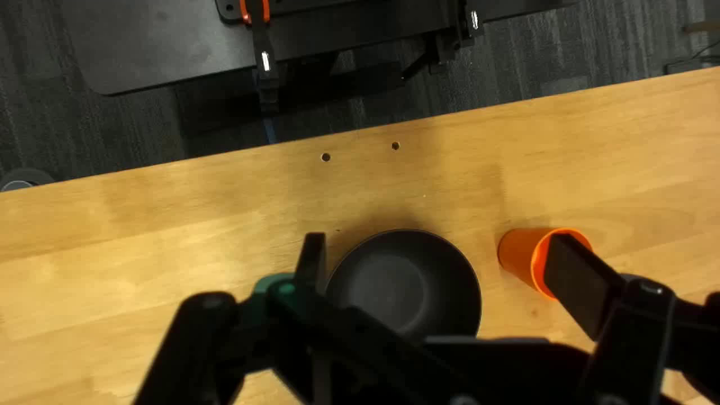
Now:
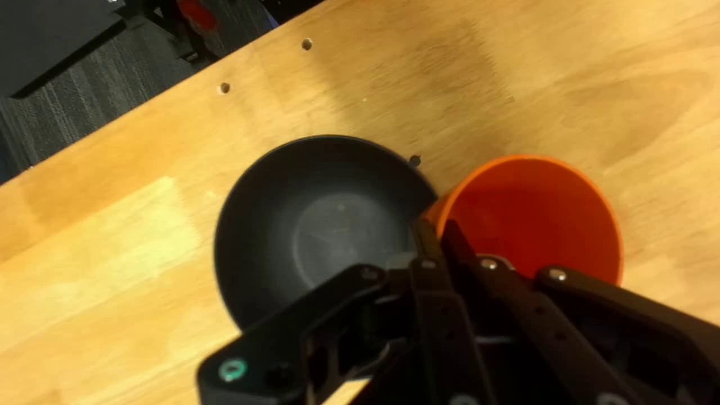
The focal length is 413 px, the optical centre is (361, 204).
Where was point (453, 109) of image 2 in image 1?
[476, 218]
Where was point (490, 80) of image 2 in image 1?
[501, 206]
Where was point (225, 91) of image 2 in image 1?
[325, 159]
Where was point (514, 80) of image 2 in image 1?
[514, 210]
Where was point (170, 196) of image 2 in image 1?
[257, 228]
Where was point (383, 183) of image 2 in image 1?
[433, 260]
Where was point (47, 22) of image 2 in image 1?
[168, 43]
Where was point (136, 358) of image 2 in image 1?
hidden
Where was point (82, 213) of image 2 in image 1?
[166, 224]
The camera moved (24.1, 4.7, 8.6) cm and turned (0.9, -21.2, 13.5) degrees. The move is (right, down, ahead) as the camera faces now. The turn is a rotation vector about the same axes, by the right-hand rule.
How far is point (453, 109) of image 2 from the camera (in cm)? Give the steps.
Match in image 1: (476, 218)
Lens distortion: small
Corrected for the turn = (476, 218) rotated by (-0.9, 21.2, -13.5) degrees = (669, 175)
Parallax in x = 669 − 453 = 216 px
Pixels from centre = 669 − 361 = 308 px
Depth = (focal length × move right − pixels from centre × move ahead) ÷ parallax = (413 × 24.1 − 308 × 8.6) ÷ 216 = (9953.3 − 2648.8) ÷ 216 = 7304.5 ÷ 216 = 33.8 cm
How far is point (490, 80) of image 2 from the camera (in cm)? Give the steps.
Match in image 1: (501, 206)
Lens distortion: small
Corrected for the turn = (501, 206) rotated by (-0.9, 21.2, -13.5) degrees = (701, 152)
Parallax in x = 701 − 490 = 211 px
Pixels from centre = 701 − 361 = 340 px
Depth = (focal length × move right − pixels from centre × move ahead) ÷ parallax = (413 × 24.1 − 340 × 8.6) ÷ 211 = (9953.3 − 2924) ÷ 211 = 7029.3 ÷ 211 = 33.3 cm
